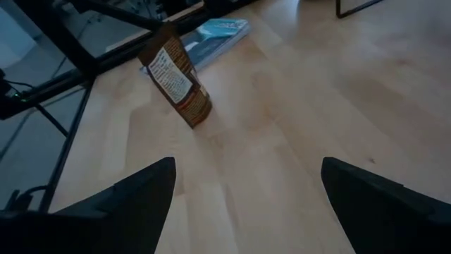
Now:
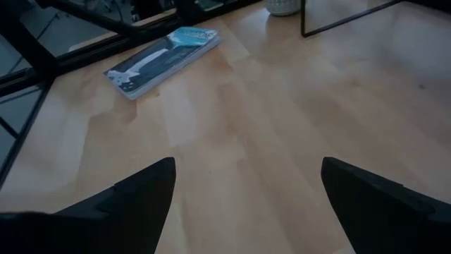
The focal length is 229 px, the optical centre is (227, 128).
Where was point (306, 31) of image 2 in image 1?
[341, 11]
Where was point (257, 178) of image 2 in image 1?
[299, 162]
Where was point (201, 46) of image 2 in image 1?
[232, 36]
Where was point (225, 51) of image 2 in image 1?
[256, 40]
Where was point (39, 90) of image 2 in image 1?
[83, 89]
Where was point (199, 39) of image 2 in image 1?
[229, 29]
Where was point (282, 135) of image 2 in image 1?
[323, 119]
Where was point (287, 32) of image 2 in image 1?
[320, 14]
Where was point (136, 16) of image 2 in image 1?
[161, 15]
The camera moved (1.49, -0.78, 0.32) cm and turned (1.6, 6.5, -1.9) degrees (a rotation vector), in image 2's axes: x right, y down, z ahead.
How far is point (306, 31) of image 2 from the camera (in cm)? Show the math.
Match in image 1: (341, 11)
Lens distortion: small
With the camera's turn undone = (341, 11) rotated by (-1.6, -6.5, 1.9) degrees = (312, 27)
Parallax in x = 312 - 306 = 6 px, too small to triangulate
Depth ≈ 42.0 cm
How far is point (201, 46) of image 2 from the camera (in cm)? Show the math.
Match in image 1: (232, 36)
Lens distortion: small
With the camera's turn undone = (232, 36) rotated by (-1.6, -6.5, 1.9) degrees = (209, 43)
Parallax in x = 209 - 201 = 8 px, too small to triangulate
Depth ≈ 44.9 cm
